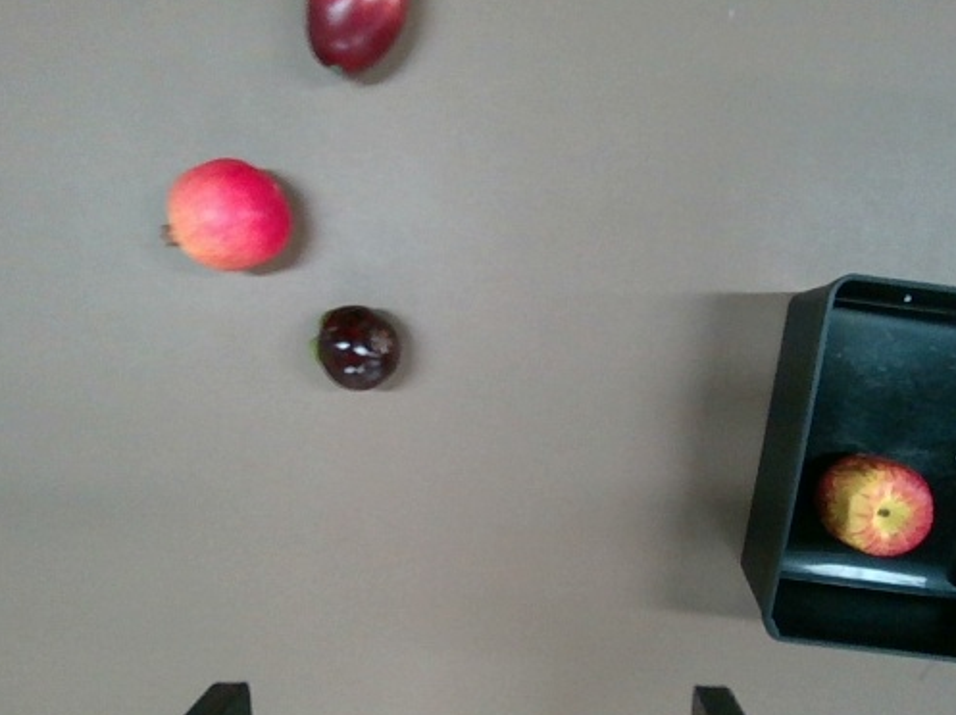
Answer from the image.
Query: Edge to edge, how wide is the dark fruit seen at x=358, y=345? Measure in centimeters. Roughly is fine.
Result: 6
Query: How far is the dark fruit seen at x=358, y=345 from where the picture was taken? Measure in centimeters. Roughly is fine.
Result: 52
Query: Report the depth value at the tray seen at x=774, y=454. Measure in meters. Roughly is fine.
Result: 0.54
